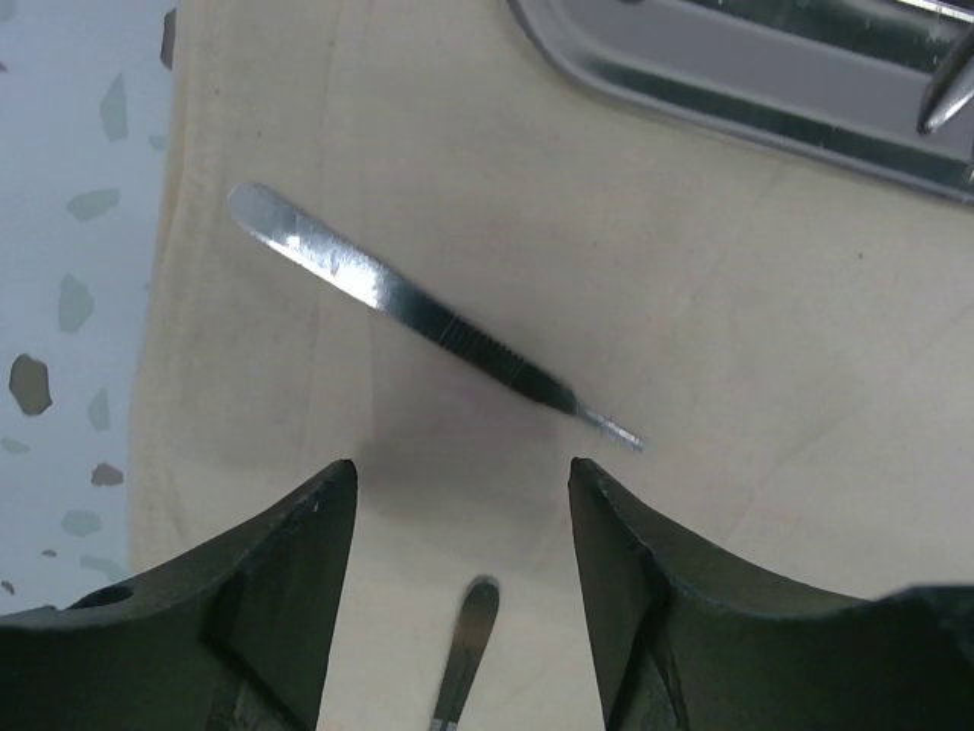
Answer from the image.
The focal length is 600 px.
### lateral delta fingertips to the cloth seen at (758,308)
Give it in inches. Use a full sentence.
The lateral offset of the cloth seen at (758,308) from the gripper fingertips is 2.9 inches right.

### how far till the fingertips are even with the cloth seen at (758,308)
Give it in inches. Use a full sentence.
Counting only the direction the gripper points, the cloth seen at (758,308) is ahead of the jaw tips by 1.2 inches.

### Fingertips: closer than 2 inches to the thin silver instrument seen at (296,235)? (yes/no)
No.

